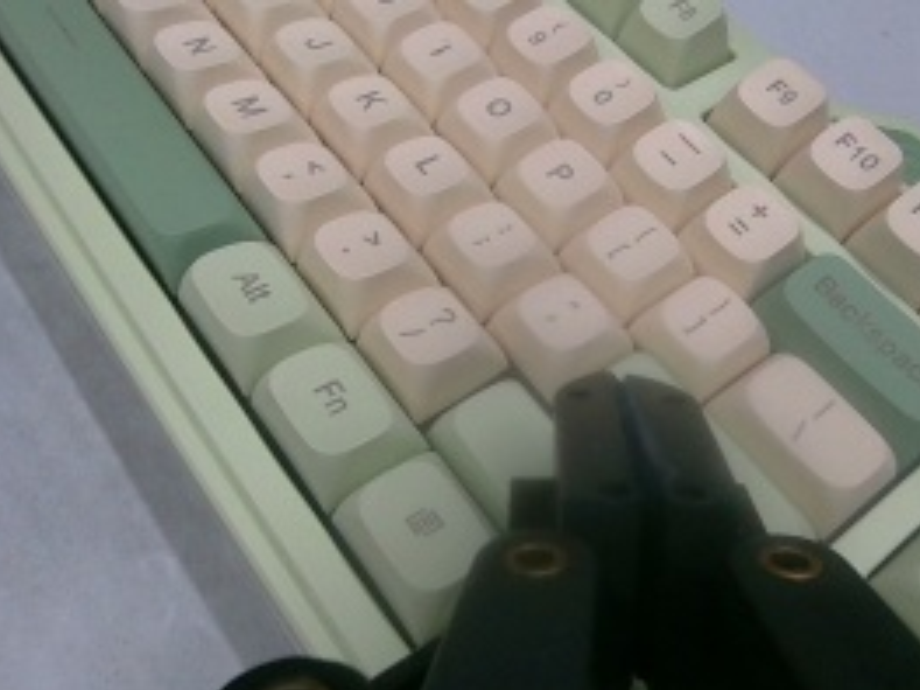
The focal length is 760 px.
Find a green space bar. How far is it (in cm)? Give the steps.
Location: (176, 208)
Endpoints: (75, 150), (154, 92)
Size in the image = √((154 - 75)² + (150 - 92)²) = 98 px
Physical size ≈ 1.7 cm
Distance = focal length · physical size / size in the image = 760 · 1.7 / 98 = 13.2 cm
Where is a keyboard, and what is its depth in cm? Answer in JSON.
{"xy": [400, 211], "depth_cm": 13.1}
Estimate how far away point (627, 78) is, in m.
0.144
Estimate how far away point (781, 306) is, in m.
0.125
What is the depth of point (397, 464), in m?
0.108
